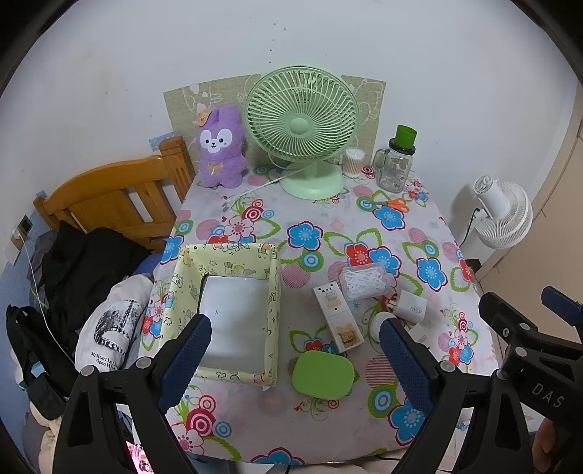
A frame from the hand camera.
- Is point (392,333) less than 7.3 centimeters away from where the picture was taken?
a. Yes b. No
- b.
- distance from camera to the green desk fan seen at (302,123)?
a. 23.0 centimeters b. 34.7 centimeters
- b.
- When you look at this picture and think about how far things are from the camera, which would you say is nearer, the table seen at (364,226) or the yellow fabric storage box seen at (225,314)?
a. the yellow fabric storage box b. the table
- a.
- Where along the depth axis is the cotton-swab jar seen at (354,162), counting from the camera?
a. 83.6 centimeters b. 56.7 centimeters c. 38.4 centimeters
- b.
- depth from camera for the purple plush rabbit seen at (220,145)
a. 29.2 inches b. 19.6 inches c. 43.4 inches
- b.
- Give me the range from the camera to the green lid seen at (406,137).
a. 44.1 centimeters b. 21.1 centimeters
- a.
